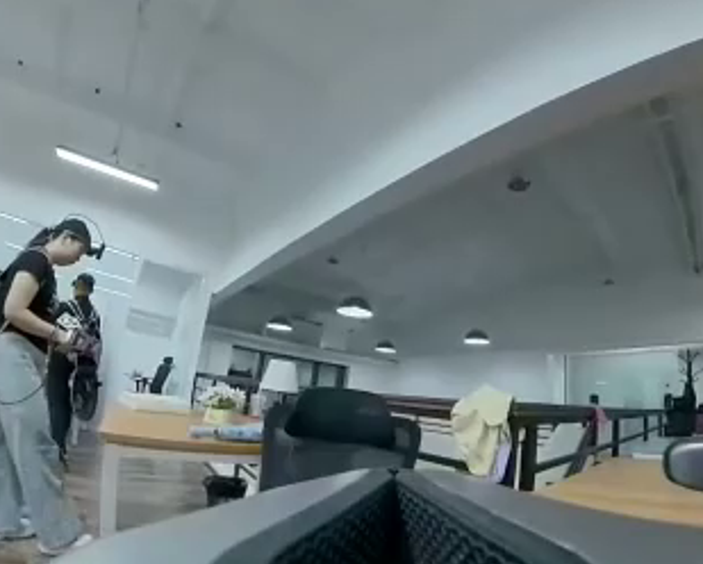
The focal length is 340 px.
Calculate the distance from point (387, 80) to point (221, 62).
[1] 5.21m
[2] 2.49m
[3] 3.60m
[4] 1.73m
4

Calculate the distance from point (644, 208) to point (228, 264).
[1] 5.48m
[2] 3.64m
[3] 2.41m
1

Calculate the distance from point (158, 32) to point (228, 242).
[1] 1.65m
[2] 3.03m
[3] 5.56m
2

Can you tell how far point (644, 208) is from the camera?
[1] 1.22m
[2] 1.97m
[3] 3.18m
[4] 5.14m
3

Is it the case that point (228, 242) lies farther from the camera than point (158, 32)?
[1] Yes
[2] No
1

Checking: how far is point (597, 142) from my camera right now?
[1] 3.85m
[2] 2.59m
2

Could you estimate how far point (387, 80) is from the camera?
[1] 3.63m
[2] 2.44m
2

